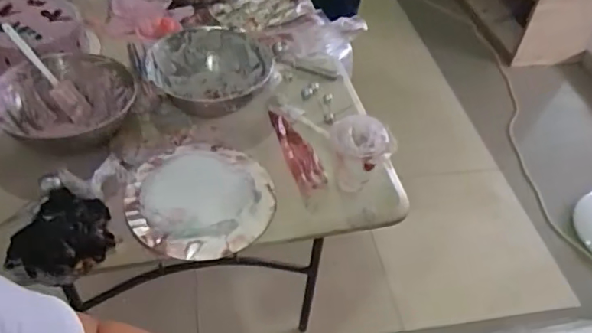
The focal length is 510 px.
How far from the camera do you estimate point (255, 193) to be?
2.930 ft

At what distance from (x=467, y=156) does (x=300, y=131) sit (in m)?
1.128

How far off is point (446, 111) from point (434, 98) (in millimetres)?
66

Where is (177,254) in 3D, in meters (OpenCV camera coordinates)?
(-0.182, 0.136, 0.797)

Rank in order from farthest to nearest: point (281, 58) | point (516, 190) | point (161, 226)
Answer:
point (516, 190)
point (281, 58)
point (161, 226)

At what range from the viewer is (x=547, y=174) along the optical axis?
2.466m

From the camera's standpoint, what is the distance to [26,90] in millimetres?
949

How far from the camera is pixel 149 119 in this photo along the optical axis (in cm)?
97.4

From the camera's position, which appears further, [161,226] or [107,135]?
[107,135]

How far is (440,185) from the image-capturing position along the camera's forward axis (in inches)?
76.59

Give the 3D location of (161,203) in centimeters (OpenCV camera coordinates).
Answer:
(-22.3, 6.1, 85.5)

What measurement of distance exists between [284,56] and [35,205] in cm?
59.0

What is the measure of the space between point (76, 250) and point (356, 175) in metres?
0.457

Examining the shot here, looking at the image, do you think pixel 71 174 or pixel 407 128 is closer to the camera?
pixel 71 174

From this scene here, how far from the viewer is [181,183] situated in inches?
35.01

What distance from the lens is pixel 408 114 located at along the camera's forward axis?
1.953 metres

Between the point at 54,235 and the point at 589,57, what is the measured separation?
2450mm

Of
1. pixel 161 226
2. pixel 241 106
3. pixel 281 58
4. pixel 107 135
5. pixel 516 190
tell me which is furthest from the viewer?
pixel 516 190

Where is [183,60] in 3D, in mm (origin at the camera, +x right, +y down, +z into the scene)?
(-237, -222, 1084)

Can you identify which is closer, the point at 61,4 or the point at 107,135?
the point at 107,135

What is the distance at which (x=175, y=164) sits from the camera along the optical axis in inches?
36.14

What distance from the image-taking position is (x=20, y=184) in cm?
83.6

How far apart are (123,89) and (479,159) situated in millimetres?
1403
